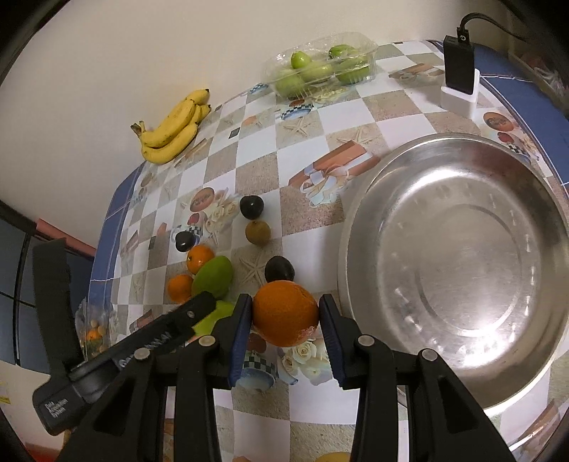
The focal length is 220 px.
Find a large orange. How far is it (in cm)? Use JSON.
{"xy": [286, 312], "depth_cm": 10.8}
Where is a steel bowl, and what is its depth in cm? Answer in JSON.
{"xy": [458, 270], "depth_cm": 13.5}
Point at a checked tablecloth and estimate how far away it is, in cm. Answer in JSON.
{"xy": [256, 117], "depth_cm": 32.5}
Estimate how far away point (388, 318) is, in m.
0.148
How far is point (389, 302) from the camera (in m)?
0.153
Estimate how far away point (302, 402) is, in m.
0.155
